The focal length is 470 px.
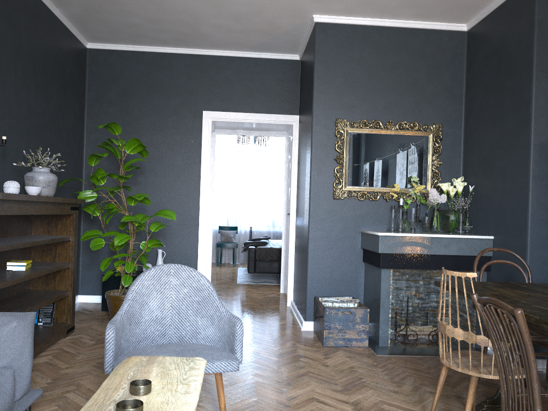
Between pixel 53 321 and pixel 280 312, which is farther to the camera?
pixel 280 312

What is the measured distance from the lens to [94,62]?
5517 mm

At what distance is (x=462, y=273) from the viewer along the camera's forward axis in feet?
7.57

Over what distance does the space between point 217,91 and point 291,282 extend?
2430 millimetres

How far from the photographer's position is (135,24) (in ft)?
16.1

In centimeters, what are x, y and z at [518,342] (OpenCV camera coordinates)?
(86, 45, 167)

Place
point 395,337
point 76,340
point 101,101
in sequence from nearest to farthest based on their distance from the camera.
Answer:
point 76,340 → point 395,337 → point 101,101

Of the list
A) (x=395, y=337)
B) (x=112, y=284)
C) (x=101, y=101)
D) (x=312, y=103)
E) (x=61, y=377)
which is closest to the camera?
(x=61, y=377)

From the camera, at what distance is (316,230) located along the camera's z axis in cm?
455

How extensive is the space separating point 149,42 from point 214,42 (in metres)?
0.76

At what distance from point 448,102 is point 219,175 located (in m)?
6.18

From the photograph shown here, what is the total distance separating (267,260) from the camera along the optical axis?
7.51 m

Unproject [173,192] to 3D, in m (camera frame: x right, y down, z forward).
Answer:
(-1.19, -0.24, 5.58)

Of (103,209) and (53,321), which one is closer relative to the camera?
(53,321)

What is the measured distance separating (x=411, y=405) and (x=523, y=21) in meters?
3.01

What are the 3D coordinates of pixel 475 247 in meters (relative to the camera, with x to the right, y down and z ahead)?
(1.71, 0.29, 4.03)

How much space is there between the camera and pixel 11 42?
375cm

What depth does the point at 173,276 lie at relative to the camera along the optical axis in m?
2.53

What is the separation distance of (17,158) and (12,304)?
47.9 inches

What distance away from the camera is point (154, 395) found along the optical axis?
142 cm

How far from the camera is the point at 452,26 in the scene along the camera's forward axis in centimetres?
462

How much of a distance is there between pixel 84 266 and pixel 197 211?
1.45 metres
